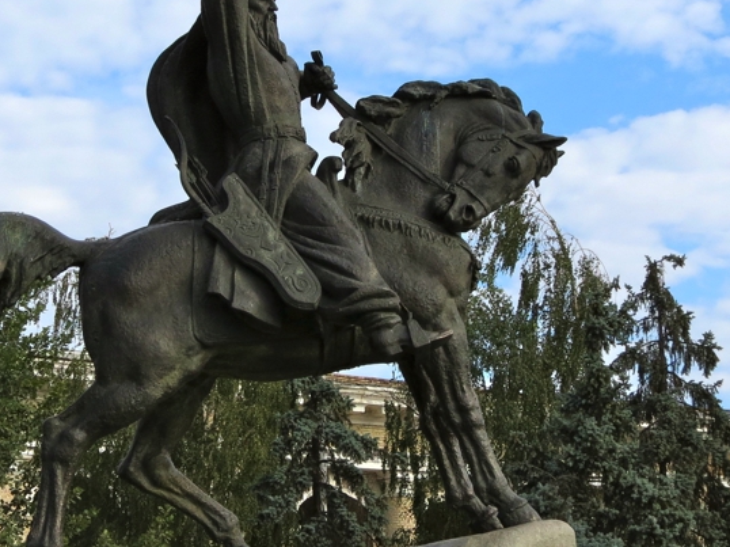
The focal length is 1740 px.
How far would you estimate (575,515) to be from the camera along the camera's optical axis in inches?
955

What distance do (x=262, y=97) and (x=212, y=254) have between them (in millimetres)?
970

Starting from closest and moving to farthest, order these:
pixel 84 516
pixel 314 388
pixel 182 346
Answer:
1. pixel 182 346
2. pixel 84 516
3. pixel 314 388

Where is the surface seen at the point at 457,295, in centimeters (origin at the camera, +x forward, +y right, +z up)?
(900, 48, -11)

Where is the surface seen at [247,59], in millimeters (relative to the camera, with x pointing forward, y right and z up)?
(8881, -603, 1102)

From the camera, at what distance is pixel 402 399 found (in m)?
32.7

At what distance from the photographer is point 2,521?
23.1m

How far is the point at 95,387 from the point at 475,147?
7.99 ft

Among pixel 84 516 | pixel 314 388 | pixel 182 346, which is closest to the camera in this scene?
pixel 182 346

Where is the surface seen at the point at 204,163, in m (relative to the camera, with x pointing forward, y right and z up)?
(9.29, -0.86, 0.59)

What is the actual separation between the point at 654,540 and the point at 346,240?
16.8 m

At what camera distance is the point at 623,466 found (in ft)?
81.0

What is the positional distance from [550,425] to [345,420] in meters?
4.11

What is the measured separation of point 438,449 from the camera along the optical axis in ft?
29.3

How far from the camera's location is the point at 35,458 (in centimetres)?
2603

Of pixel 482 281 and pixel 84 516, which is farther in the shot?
pixel 482 281

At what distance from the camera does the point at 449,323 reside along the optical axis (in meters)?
8.89

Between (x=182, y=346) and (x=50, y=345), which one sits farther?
(x=50, y=345)

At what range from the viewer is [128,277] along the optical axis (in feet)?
27.6

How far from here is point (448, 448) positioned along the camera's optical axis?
29.4 feet

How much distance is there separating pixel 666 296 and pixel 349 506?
725 cm

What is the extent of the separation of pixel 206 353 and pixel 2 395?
15.3m

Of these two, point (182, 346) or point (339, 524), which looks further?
point (339, 524)
